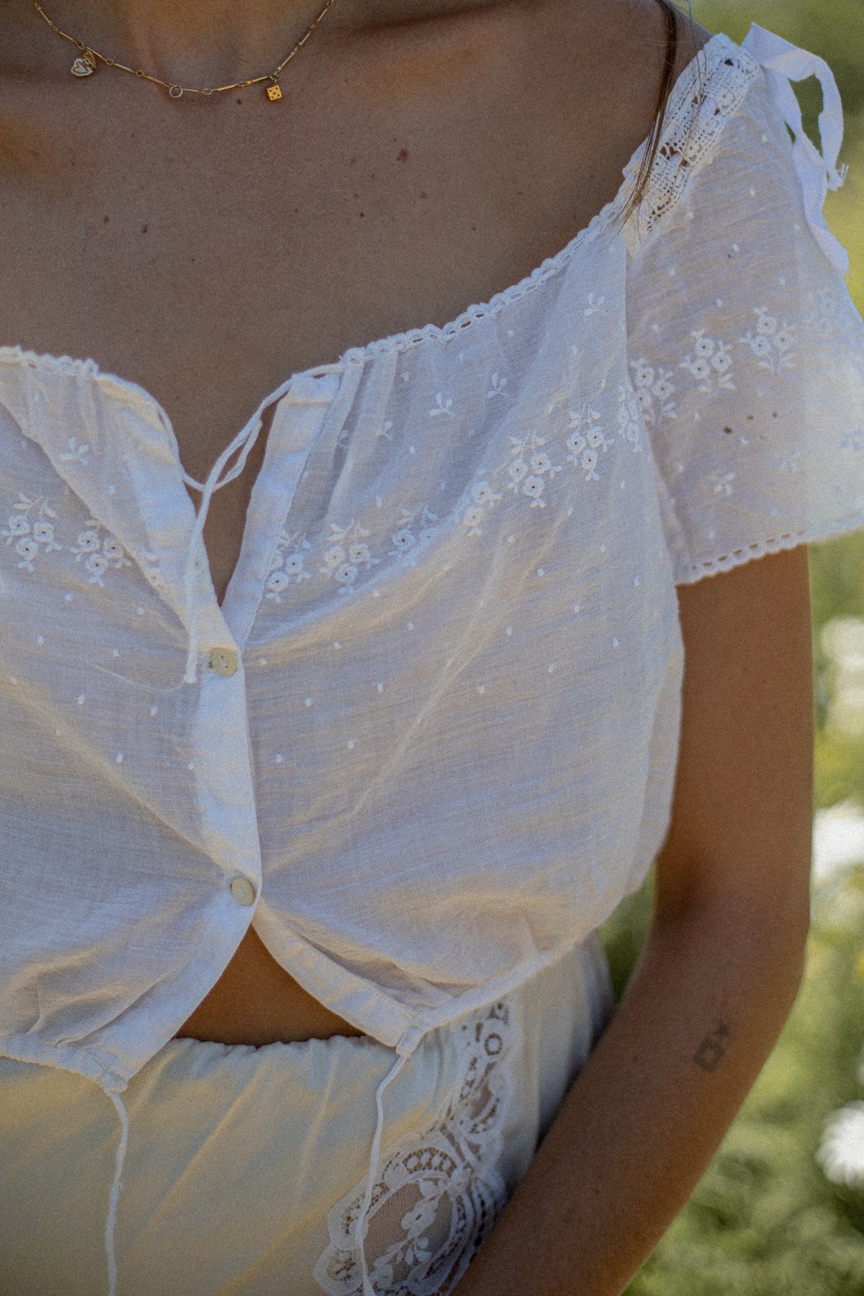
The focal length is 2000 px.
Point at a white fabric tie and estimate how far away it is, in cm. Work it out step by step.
Position in the image: (206, 497)
Edges: (186, 680), (286, 380)
Apparent size = sqrt((286 - 186)**2 + (680 - 380)**2) = 316 px
Actual size ~ 12.4 cm
Depth = focal length * actual size / apparent size = 2000 * 12.4 / 316 = 78.5 cm
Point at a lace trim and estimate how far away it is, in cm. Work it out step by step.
Position in the image: (690, 132)
Edges: (628, 249), (737, 47)
Apparent size = sqrt((737 - 628)**2 + (249 - 47)**2) = 230 px
Actual size ~ 9.6 cm
Depth = focal length * actual size / apparent size = 2000 * 9.6 / 230 = 83.5 cm
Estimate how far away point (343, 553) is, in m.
0.79
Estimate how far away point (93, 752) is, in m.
0.79
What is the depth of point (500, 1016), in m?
0.84
